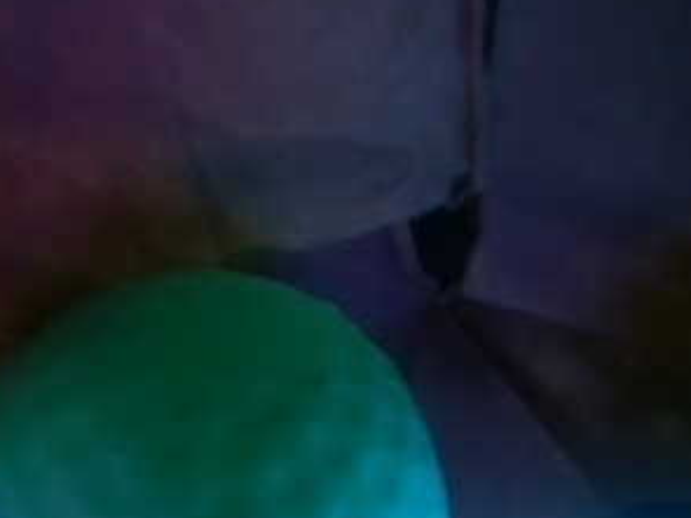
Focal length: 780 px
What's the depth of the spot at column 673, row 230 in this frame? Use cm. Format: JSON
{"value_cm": 6.9}
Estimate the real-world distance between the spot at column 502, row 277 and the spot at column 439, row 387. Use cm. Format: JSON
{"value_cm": 1.5}
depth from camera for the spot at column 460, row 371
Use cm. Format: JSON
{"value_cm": 8.7}
